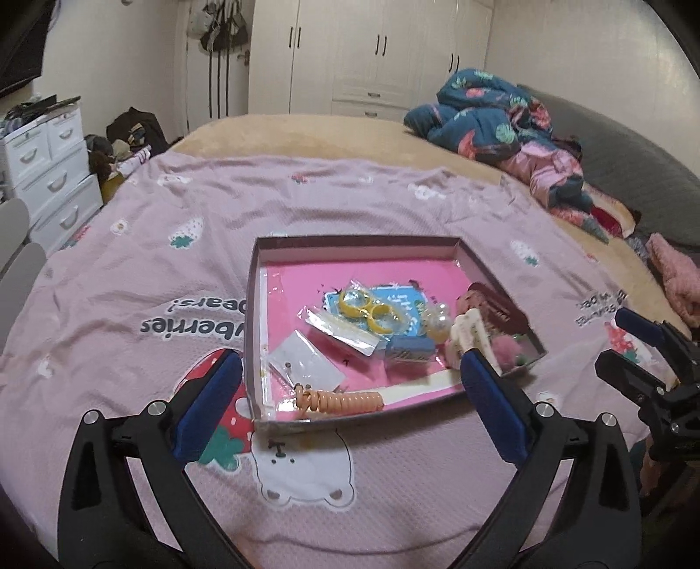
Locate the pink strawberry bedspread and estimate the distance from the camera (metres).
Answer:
(131, 263), 0.286 metres

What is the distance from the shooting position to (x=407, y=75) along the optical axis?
2062 millimetres

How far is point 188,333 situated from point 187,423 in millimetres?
217

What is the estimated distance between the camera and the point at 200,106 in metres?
2.32

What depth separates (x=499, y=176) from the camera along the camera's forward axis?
941mm

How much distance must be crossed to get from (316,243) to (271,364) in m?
0.17

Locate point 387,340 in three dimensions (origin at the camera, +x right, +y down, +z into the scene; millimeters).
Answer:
(39, 62, 269)

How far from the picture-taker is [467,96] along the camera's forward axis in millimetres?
1048

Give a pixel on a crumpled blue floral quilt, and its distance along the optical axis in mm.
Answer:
[495,114], 950 mm

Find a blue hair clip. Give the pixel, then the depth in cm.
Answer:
(409, 352), 23.4 cm

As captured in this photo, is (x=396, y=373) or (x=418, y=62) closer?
(x=396, y=373)

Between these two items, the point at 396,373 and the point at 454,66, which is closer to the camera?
the point at 396,373

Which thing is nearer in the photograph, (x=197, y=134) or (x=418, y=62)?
(x=197, y=134)

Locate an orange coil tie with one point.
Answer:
(339, 401)

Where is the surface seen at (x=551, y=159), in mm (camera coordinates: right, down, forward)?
(786, -466, 750)

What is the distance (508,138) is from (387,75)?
180.8 centimetres

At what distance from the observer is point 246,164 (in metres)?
0.58

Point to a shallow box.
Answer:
(256,280)

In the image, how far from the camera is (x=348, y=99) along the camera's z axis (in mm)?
2180

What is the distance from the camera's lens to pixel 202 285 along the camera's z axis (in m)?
0.28

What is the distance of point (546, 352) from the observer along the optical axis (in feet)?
0.78

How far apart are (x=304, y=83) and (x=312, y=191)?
7.435 feet
